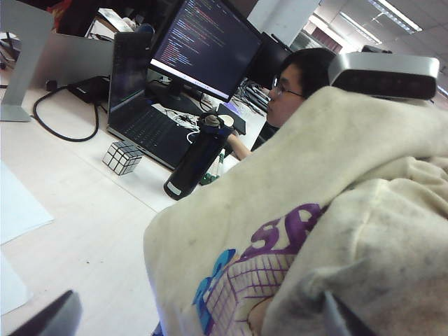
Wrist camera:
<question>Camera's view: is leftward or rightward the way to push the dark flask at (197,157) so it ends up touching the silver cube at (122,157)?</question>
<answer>leftward</answer>
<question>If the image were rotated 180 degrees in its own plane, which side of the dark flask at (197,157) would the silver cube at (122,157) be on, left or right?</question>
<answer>right</answer>
